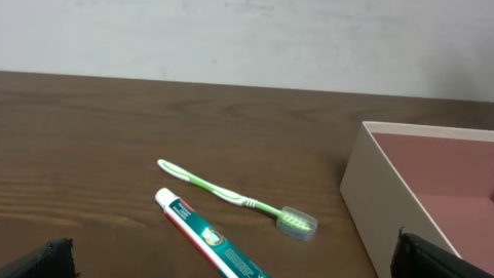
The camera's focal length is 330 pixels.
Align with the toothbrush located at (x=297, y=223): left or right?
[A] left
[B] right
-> [B] right
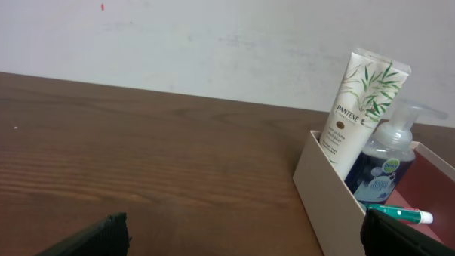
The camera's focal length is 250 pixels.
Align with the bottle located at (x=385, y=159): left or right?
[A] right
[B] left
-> [A] right
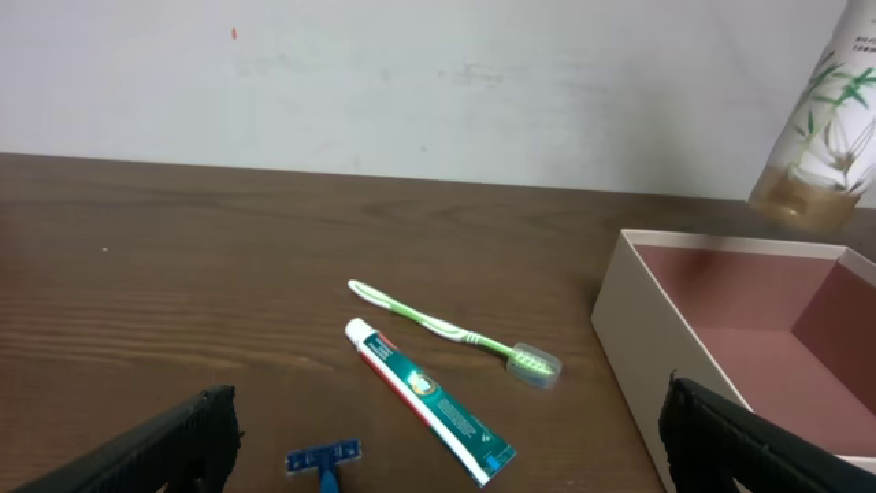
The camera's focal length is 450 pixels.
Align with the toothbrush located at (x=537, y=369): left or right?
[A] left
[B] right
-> [B] right
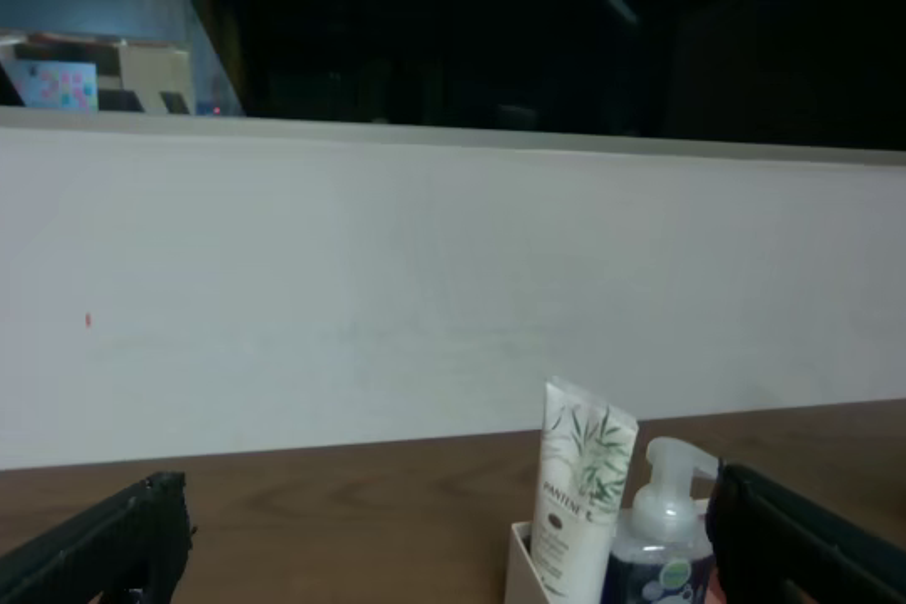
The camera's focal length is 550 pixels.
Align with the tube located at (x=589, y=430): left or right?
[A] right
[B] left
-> [A] right
